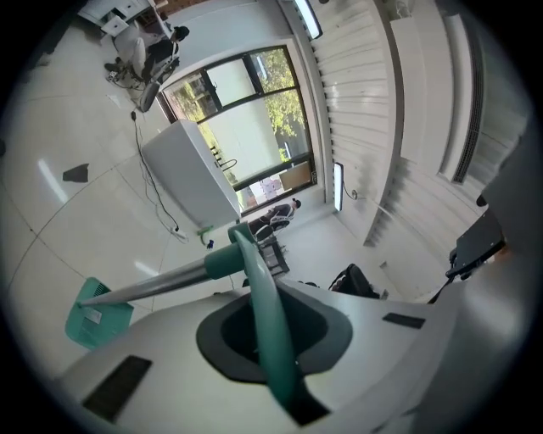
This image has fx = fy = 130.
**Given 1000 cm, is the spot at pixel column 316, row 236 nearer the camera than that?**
yes

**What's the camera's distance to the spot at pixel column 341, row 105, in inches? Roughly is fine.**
113 in

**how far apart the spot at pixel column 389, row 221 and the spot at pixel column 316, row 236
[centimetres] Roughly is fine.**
303 cm

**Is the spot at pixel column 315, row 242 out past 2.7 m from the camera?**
yes

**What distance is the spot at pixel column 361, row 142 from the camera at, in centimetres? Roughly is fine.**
305 cm

